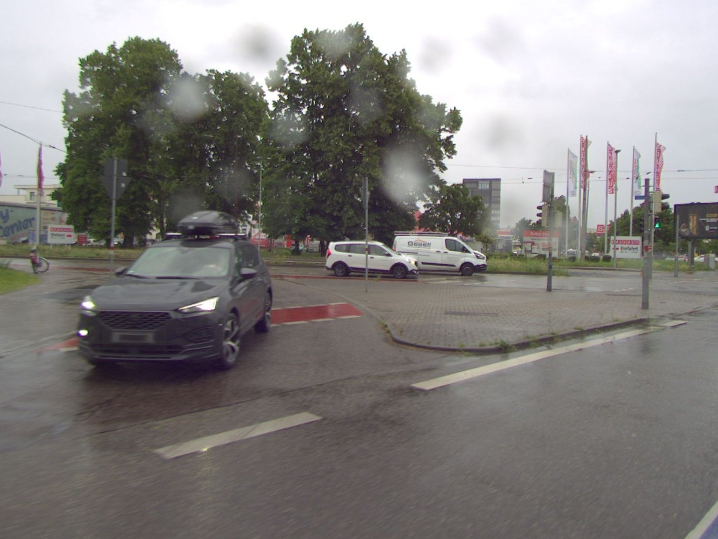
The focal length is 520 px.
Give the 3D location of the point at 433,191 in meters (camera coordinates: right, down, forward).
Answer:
(8.35, -8.51, 58.72)

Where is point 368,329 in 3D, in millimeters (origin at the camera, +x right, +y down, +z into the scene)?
(163, 1041, 9442)

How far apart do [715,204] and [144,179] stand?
5307 cm

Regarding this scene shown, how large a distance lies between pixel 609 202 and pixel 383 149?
75.7ft

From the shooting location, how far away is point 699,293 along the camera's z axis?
1904 centimetres

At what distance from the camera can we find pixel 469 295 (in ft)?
53.6

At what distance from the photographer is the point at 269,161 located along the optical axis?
5337cm

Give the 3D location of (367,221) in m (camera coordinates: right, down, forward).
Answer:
(0.75, -4.42, 49.84)

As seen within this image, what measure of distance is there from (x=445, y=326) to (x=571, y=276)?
1899 cm

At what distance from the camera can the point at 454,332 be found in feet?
29.8

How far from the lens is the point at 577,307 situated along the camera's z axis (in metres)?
13.8

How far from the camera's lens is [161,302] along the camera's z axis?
585 cm

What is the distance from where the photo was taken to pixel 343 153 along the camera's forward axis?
4885cm

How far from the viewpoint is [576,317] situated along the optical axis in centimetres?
1150

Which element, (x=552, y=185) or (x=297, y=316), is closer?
(x=297, y=316)

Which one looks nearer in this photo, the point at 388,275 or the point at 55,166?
the point at 388,275

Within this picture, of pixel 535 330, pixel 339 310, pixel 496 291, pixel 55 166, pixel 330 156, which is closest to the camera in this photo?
pixel 535 330

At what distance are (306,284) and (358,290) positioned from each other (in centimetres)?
286

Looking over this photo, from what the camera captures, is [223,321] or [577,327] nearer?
[223,321]

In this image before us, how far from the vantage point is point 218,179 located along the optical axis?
209 ft

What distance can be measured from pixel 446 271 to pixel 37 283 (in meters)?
19.5

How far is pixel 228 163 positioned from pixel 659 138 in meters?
46.3

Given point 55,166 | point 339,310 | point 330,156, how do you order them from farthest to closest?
point 55,166 > point 330,156 > point 339,310
